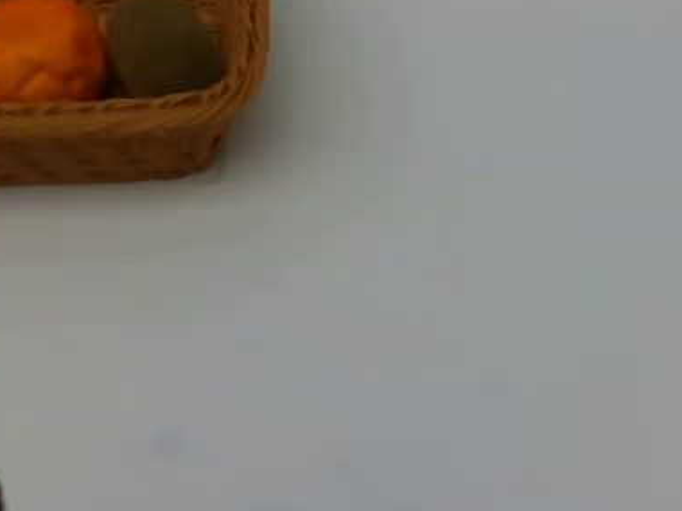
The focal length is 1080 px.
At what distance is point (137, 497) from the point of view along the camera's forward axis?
0.425 metres

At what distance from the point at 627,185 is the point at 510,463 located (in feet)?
0.567

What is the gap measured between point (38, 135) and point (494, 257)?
21.4cm

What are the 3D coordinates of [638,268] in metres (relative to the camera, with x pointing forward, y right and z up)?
(0.496, 0.136, -0.006)

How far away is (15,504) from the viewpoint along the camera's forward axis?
0.426 m

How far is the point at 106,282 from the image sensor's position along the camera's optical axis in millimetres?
504

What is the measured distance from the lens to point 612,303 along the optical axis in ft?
1.581

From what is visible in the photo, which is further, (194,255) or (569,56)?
(569,56)

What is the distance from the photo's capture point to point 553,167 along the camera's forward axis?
21.41 inches

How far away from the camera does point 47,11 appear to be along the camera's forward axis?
552 millimetres

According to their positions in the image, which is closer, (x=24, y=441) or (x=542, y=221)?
(x=24, y=441)

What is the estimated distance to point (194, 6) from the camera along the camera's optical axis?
0.644m

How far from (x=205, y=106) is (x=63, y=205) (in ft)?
0.324

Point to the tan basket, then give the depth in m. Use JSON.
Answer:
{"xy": [9, 142], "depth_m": 0.509}

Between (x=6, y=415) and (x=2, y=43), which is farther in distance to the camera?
(x=2, y=43)

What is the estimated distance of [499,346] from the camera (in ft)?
1.536

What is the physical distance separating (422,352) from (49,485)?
162 millimetres

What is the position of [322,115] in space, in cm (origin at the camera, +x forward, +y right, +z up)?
(57.8, -1.0, 7.5)
